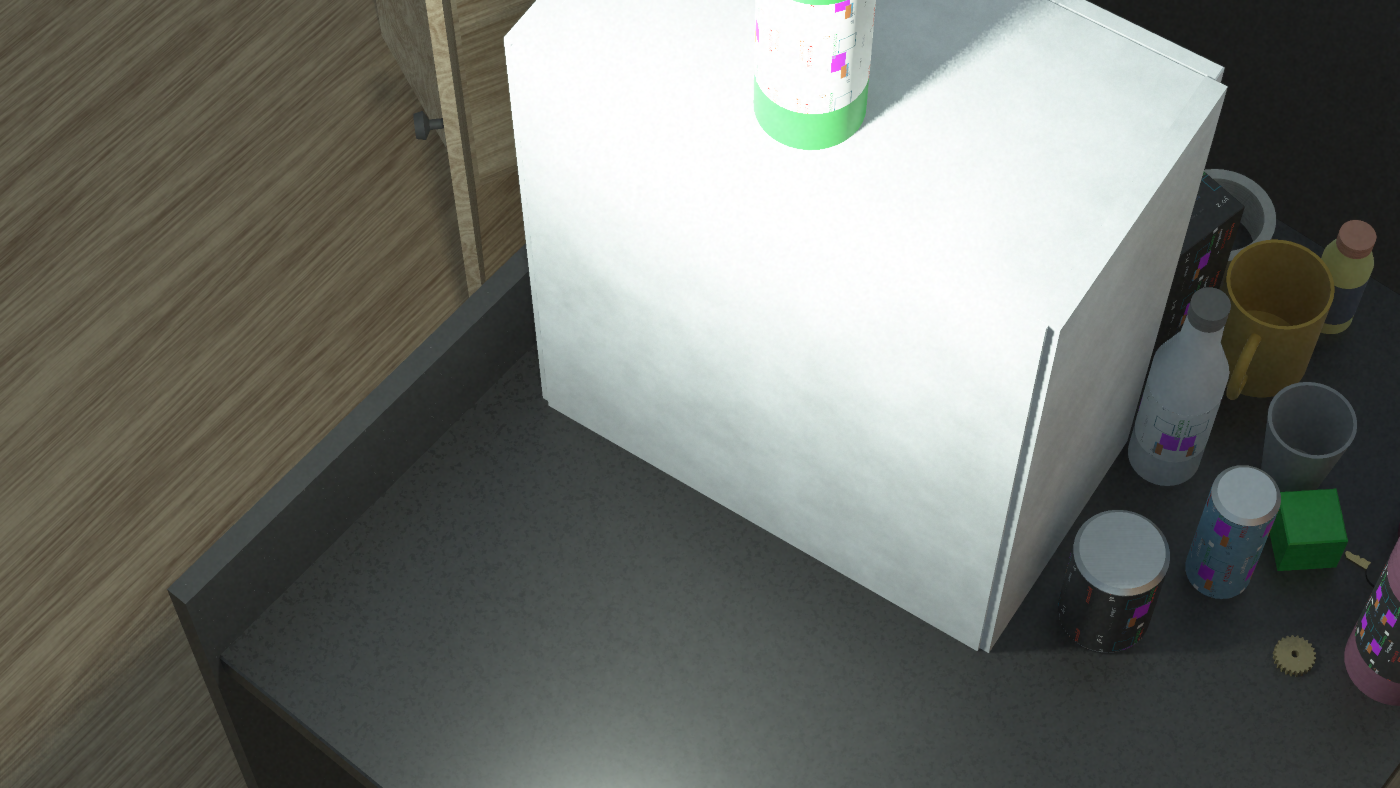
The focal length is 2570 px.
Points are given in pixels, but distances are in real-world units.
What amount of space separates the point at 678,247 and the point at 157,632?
1.179 meters

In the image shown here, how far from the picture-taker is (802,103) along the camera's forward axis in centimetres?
165.9

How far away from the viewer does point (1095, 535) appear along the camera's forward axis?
77.67 inches

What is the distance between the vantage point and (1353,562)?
2081 mm

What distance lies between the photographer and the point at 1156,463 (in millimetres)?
2094

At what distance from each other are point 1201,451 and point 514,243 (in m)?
1.167

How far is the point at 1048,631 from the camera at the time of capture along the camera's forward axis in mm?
2053

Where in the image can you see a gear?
(1290, 661)

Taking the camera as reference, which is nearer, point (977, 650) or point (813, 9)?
point (813, 9)

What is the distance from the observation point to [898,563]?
2.006 meters

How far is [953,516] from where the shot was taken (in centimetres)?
189.4

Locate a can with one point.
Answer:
(1113, 580)

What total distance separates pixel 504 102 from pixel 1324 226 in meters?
0.992

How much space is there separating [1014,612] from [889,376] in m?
0.347

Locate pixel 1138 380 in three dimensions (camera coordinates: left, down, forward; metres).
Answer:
(-0.346, -0.011, 2.029)

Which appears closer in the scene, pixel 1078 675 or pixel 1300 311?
pixel 1078 675

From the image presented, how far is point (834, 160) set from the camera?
169.8cm

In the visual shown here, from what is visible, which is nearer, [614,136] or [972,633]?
[614,136]

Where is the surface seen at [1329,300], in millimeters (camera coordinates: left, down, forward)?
(-511, -76, 2084)
